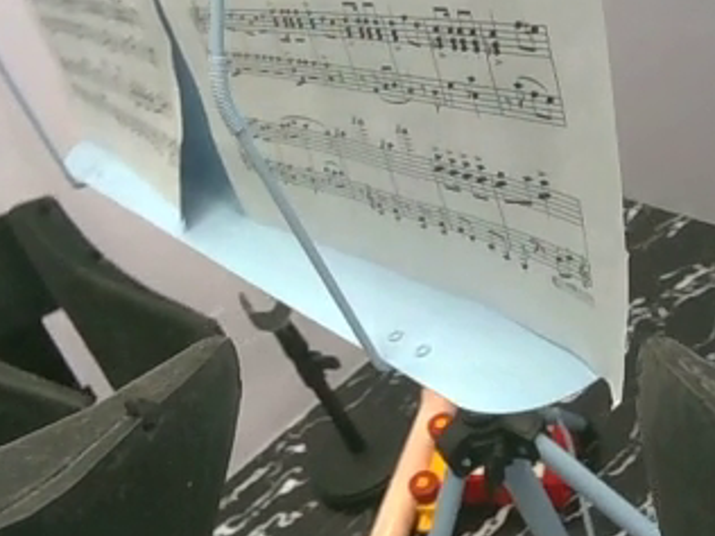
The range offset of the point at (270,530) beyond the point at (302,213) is 54.7 cm.
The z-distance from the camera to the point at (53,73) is 81.3 cm.
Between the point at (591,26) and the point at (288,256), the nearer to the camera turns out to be the point at (591,26).
